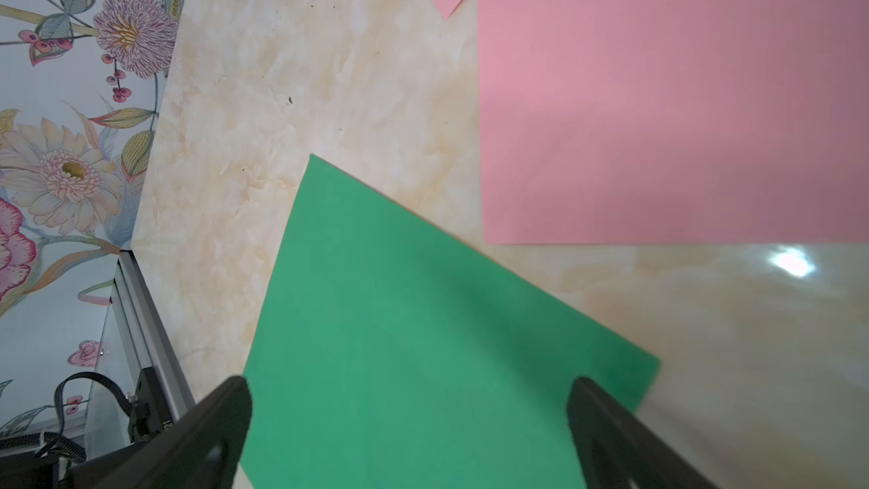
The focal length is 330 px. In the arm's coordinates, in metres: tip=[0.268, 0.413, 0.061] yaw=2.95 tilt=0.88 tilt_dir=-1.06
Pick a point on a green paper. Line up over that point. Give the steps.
Green paper: pixel (414, 364)
Spot straight below the gripper: (471, 371)
Error right in the image ≈ -0.027 m
Error up in the image ≈ -0.002 m
Image right, in the arm's axes = (cos(yaw), sin(yaw)) = (cos(2.95), sin(2.95)) = (-0.982, 0.190)
Image up, in the arm's axes = (-sin(yaw), cos(yaw)) = (-0.190, -0.982)
Move = error right × image right + error up × image up = -0.027 × (-0.982, 0.190) + (-0.002) × (-0.190, -0.982) = (0.027, -0.003) m
New position = tip + move = (0.268, 0.413) + (0.027, -0.003) = (0.295, 0.410) m
Distance to move = √(0.027² + (-0.003)²) = 0.027 m
Lined up before moving (within 0.02 m)? 0.027 ≥ 0.02, so no
